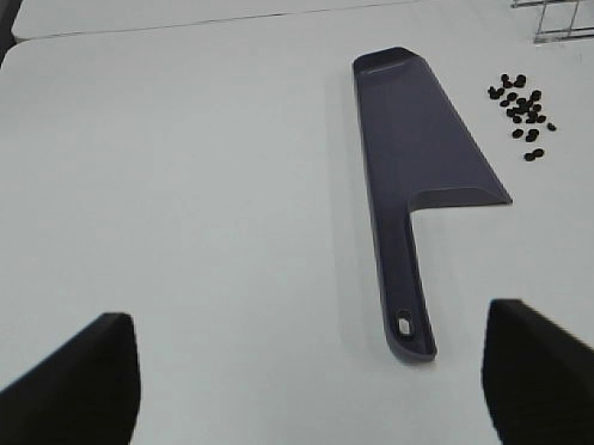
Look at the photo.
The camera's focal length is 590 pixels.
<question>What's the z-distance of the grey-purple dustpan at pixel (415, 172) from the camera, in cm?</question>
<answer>47.1 cm.</answer>
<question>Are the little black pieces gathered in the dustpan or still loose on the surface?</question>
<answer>Still loose on the surface</answer>
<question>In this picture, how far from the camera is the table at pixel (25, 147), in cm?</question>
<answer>51.4 cm.</answer>
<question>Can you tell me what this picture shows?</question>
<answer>A dark grey-purple dustpan lies on a white surface beside a scattering of small black bean-like pieces, with two dark rounded shapes at the bottom corners.</answer>
